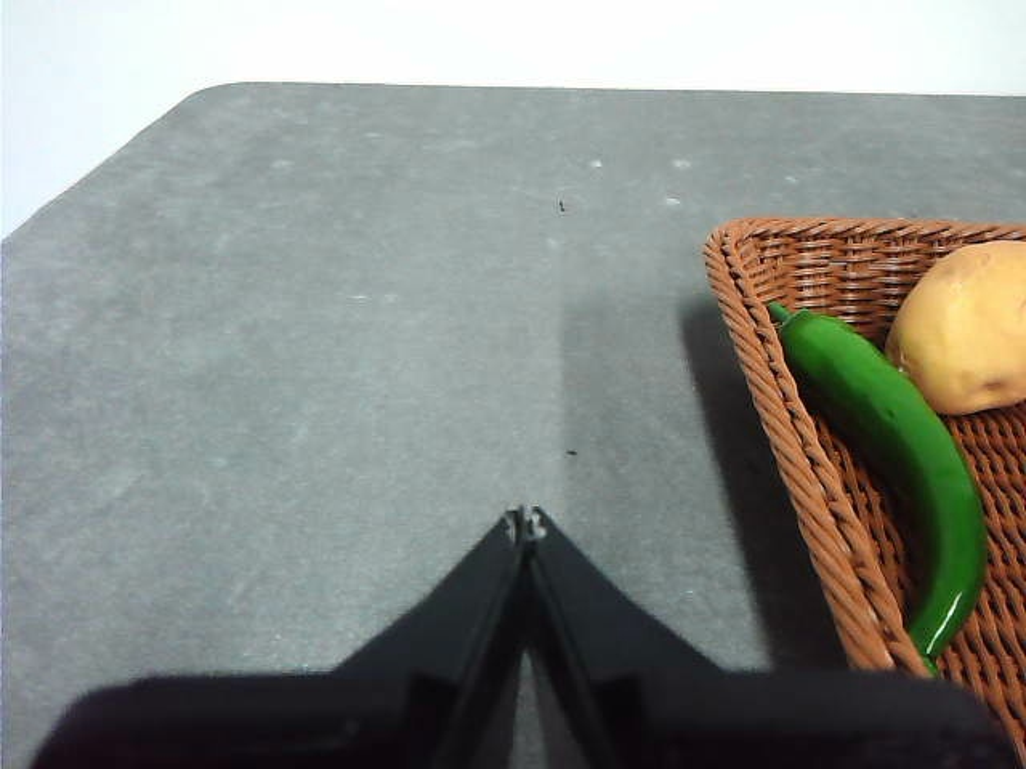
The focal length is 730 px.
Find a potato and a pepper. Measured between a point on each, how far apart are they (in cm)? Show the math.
Potato: pixel (967, 326), depth: about 27.3 cm
Pepper: pixel (898, 449), depth: about 25.6 cm
Offset across the image: about 5.6 cm
Depth offset = 27.3 - 25.6 = 1.7 cm
Straight-line distance = sqrt(offset across the image^2 + depth offset^2) = sqrt(5.6^2 + 1.7^2) = 5.9 cm
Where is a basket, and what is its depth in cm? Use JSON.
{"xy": [770, 417], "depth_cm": 22.7}
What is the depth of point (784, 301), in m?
0.34
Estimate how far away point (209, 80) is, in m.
0.70
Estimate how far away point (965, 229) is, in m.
0.33
